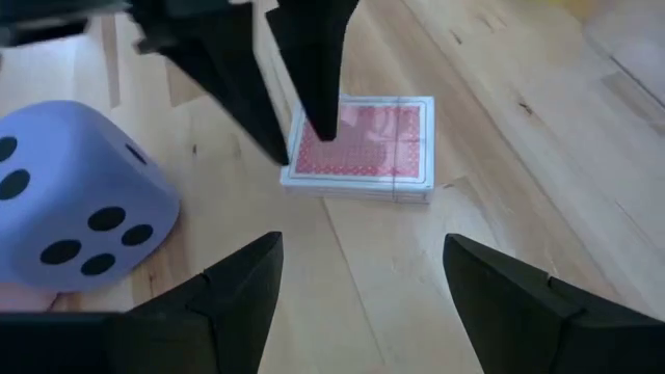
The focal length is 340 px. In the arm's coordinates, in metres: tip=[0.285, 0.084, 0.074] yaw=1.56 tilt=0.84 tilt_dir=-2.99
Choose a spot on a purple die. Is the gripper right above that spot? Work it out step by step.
Purple die: pixel (73, 197)
Going straight down, the gripper lands at: (380, 291)
Gap right in the image ≈ -0.138 m
Gap up in the image ≈ 0.035 m
Image right, in the arm's axes = (cos(yaw), sin(yaw)) = (cos(1.56), sin(1.56)) = (0.011, 1.000)
Image up, in the arm's axes = (-sin(yaw), cos(yaw)) = (-1.000, 0.011)
Move = gap right × image right + gap up × image up = -0.138 × (0.011, 1.000) + 0.035 × (-1.000, 0.011) = (-0.037, -0.138) m
Target = tip + move = (0.285, 0.084) + (-0.037, -0.138) = (0.248, -0.054) m
Distance to move = √((-0.037)² + (-0.138)²) = 0.143 m
Lined up (within 0.02 m)? 0.143 ≥ 0.02, so no
